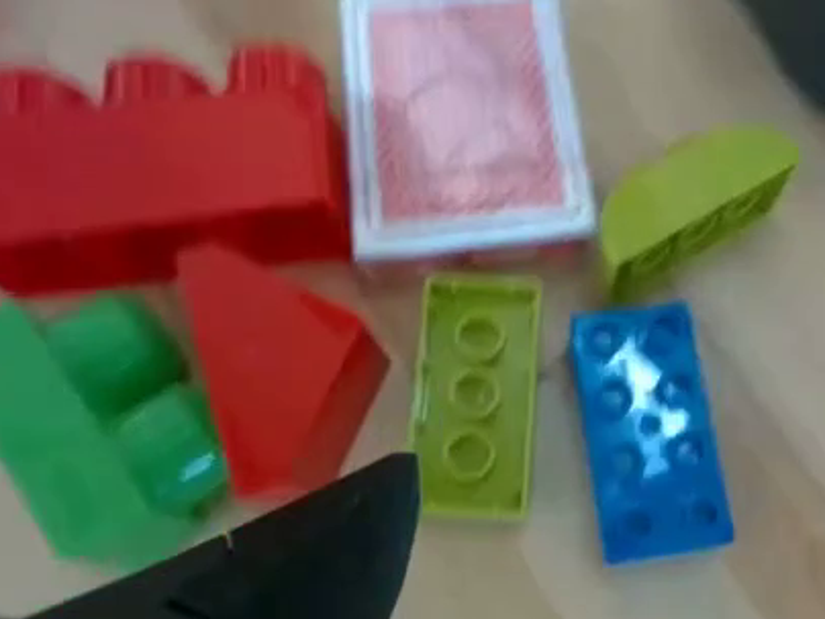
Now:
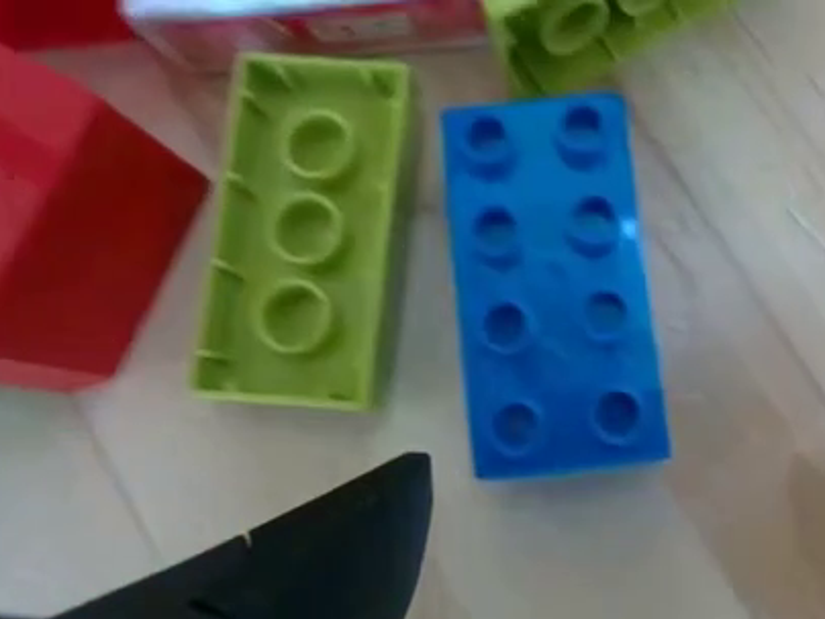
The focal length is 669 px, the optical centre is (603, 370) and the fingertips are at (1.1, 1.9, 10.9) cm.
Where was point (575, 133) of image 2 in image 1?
[661, 330]
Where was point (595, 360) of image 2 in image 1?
[685, 480]
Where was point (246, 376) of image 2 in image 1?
[438, 498]
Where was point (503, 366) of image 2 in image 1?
[624, 486]
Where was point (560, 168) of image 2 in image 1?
[654, 354]
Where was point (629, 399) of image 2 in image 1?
[711, 506]
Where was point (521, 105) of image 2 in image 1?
[626, 314]
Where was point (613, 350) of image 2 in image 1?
[695, 473]
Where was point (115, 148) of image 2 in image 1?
[362, 346]
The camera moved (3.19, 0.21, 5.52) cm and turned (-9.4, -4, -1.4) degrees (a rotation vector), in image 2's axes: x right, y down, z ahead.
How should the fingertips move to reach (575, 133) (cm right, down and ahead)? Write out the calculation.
Match in image 1: (661, 330)
Lens distortion: small
Without the rotation = (661, 330) rotated by (9.4, 4, 1.4) degrees = (713, 219)
Shift in x = 713 − 575 = 138 px
Pixels from centre = 713 − 603 = 110 px
Depth = (focal length × move right − pixels from centre × move ahead) ÷ shift = (669 × 3.19 − 110 × 5.52) ÷ 138 = (2134.11 − 607.2) ÷ 138 = 1526.91 ÷ 138 = 11.1 cm
Right of the camera = (x − centre x) × depth ÷ focal length = (575 − 603) × 11.1 ÷ 669 = -0.5 cm
Down from the camera = (y − centre y) × depth ÷ focal length = (133 − 370) × 11.1 ÷ 669 = -3.9 cm
From the fingertips = (right, down, depth) − fingertips = (-0.5, -3.9, 11.1) − (1.1, 1.9, 10.9) = (-1.6, -5.8, 0.2) cm
Is that point where the fingertips would close? no
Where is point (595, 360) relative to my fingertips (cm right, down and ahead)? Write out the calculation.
Match in image 1: (685, 480)
Lens distortion: small
Without the rotation = (685, 480) rotated by (9.4, 4, 1.4) degrees = (730, 372)
Shift in x = 730 − 595 = 135 px
Pixels from centre = 730 − 603 = 127 px
Depth = (focal length × move right − pixels from centre × move ahead) ÷ shift = (669 × 3.19 − 127 × 5.52) ÷ 135 = (2134.11 − 701.04) ÷ 135 = 1433.07 ÷ 135 = 10.6 cm
Right of the camera = (x − centre x) × depth ÷ focal length = (595 − 603) × 10.6 ÷ 669 = -0.1 cm
Down from the camera = (y − centre y) × depth ÷ focal length = (360 − 370) × 10.6 ÷ 669 = -0.2 cm
From the fingertips = (right, down, depth) − fingertips = (-0.1, -0.2, 10.6) − (1.1, 1.9, 10.9) = (-1.2, -2.1, -0.3) cm
Is that point where the fingertips would close? no
